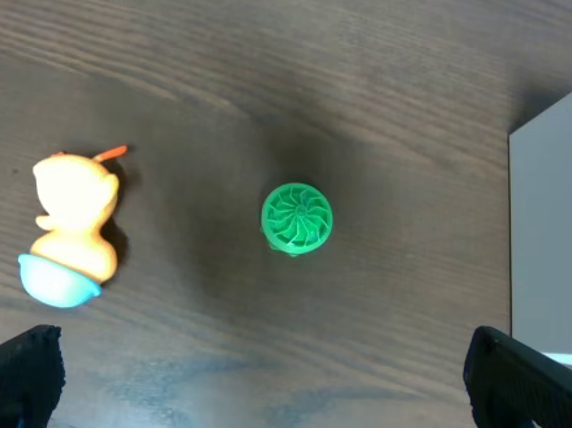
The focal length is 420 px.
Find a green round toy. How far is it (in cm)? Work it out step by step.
Pixel: (297, 216)
Endpoints: (296, 184), (296, 255)
Size in pixels = 255 - 184 = 71 px
Physical size ≈ 5.2 cm
Depth = focal length * physical size / size in pixels = 420 * 5.2 / 71 = 30.8 cm
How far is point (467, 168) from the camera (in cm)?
35.8
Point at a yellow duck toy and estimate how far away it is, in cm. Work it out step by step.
Pixel: (68, 264)
Endpoints: (64, 307), (76, 156)
Size in pixels = sqrt((76 - 64)^2 + (307 - 156)^2) = 151 px
Physical size ≈ 10.0 cm
Depth = focal length * physical size / size in pixels = 420 * 10.0 / 151 = 27.8 cm
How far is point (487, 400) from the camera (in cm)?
8.2
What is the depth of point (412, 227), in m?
0.337
